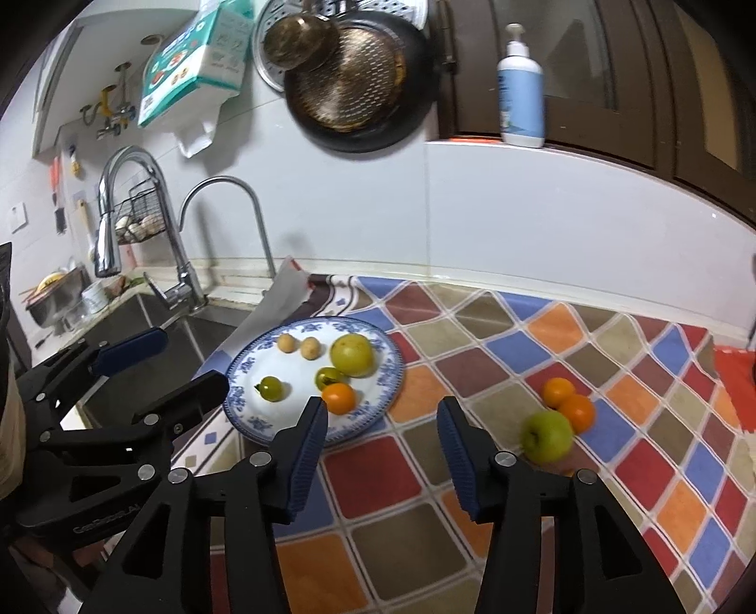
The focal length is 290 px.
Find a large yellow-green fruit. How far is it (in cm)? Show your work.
Location: (352, 354)
Endpoints: (330, 358), (376, 353)
Apparent size = √((376 - 330)² + (358 - 353)²) = 46 px
Actual size ≈ 5.1 cm
Distance from the camera = focal length × actual size / apparent size = 290 × 5.1 / 46 = 32.2 cm
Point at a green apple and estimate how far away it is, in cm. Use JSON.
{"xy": [548, 436], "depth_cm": 19.8}
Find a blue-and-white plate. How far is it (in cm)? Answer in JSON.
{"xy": [392, 373], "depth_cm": 31.9}
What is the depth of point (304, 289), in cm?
48.4
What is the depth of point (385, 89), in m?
0.266
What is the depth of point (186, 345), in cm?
45.5
